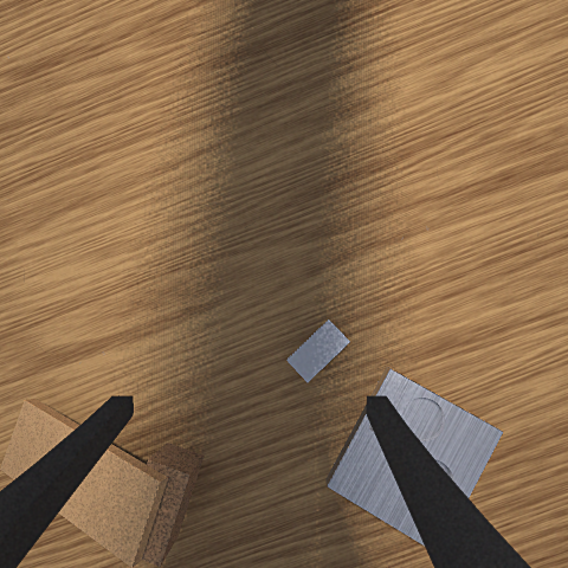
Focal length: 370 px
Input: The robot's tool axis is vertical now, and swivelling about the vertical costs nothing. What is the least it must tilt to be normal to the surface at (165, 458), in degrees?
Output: 89
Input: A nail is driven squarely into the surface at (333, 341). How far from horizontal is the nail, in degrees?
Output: 90
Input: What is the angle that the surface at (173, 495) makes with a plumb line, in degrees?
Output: 90
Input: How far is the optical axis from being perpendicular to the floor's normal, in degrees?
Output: 84
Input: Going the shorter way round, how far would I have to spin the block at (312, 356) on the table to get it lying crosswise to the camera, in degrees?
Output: 44
